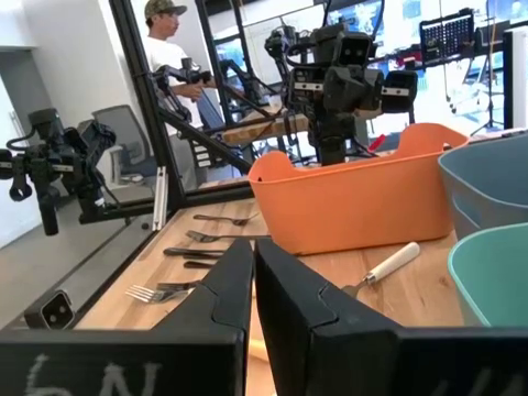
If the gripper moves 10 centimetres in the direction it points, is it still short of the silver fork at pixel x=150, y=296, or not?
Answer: Yes.
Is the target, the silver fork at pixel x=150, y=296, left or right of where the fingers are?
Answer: Left.
